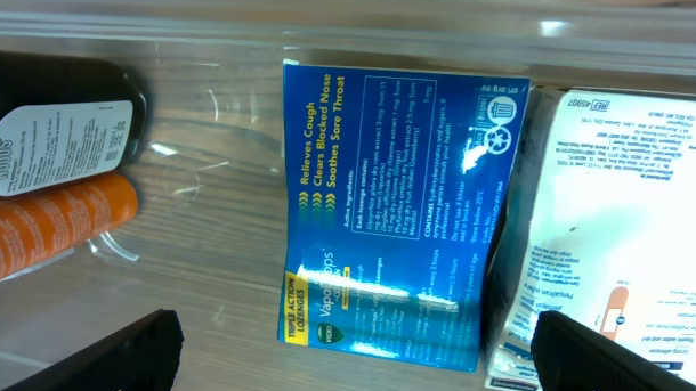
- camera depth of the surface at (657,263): 11.2 cm.
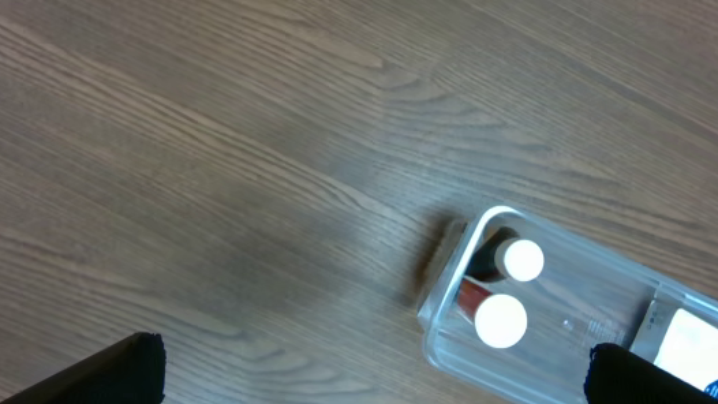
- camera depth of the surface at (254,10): 41.1 cm.
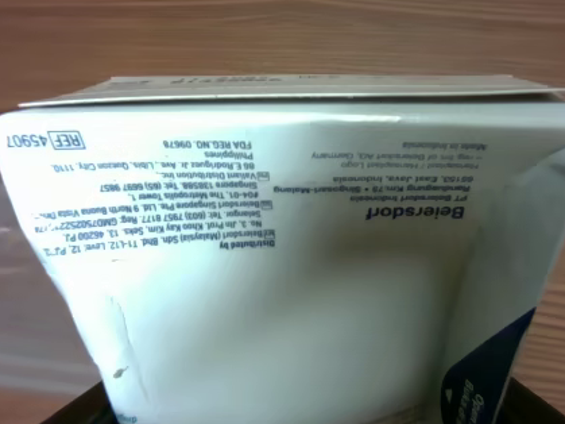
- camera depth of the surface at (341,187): 6.2 cm.
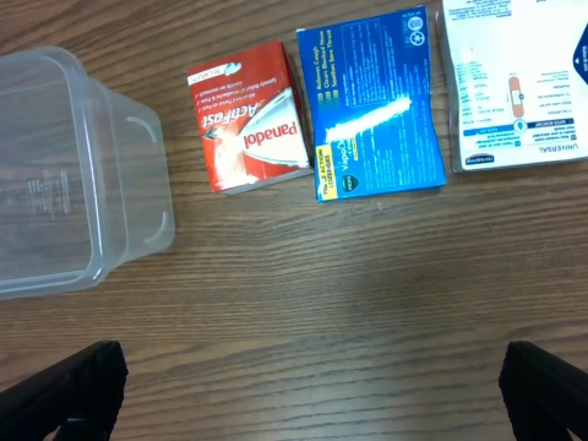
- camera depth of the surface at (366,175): 24.9 cm.
